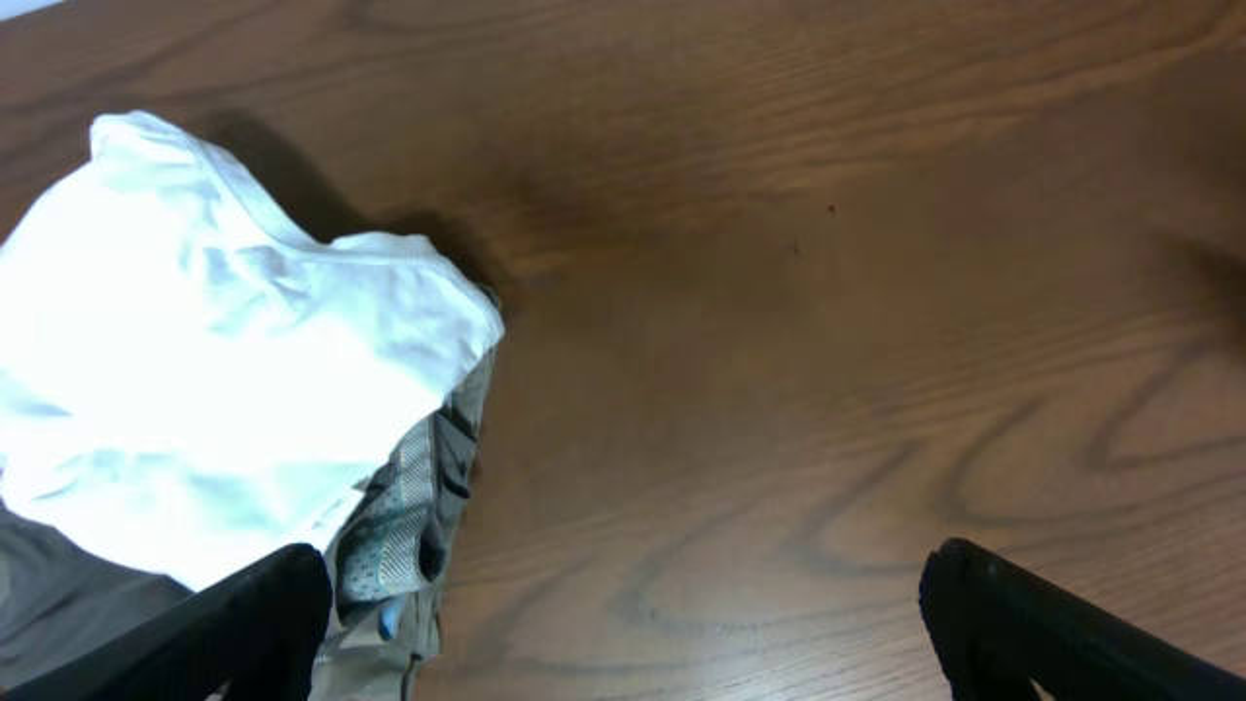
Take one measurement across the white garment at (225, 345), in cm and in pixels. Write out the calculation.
Real size ≈ 19.2 cm
Endpoints: (128, 564), (285, 214)
Apparent size = √((285 − 128)² + (564 − 214)²) = 384 px
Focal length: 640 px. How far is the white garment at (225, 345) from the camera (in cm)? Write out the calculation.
Distance from the camera = focal length × real size ÷ apparent size = 640 × 19.2 ÷ 384 = 32.0 cm
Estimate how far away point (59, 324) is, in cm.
31.6
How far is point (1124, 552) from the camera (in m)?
0.377
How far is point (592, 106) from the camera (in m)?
0.454
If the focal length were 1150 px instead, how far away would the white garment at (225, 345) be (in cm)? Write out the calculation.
Distance from the camera = focal length × real size ÷ apparent size = 1150 × 19.2 ÷ 384 = 57.5 cm
